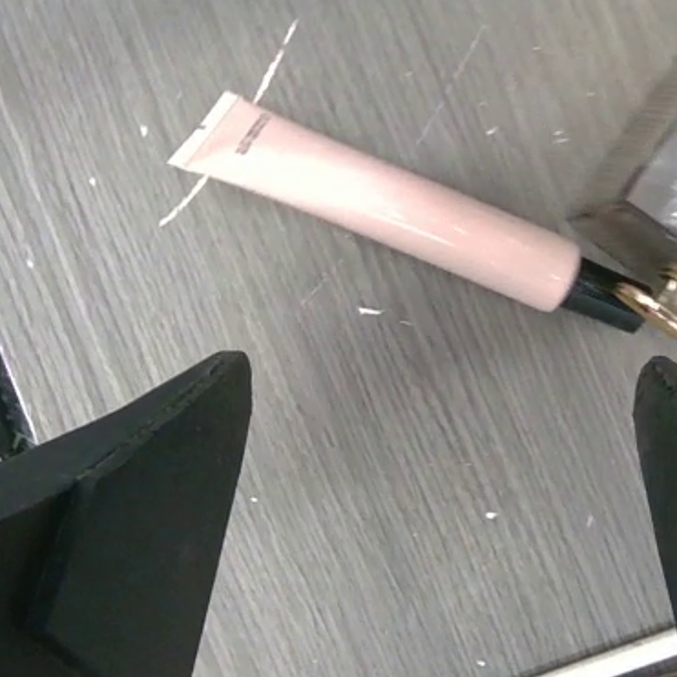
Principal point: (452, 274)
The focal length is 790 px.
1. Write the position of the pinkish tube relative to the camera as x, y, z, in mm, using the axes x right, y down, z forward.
[-61, -38, 237]
